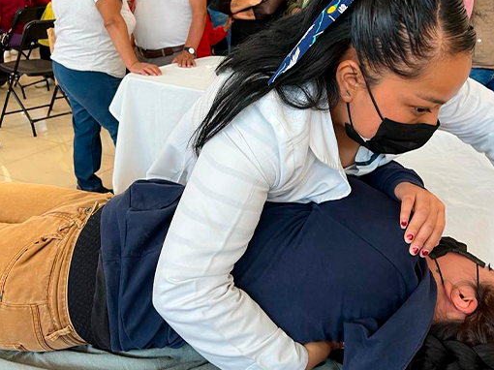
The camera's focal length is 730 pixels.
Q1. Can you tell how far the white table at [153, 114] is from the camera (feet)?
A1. roughly 11.1 feet

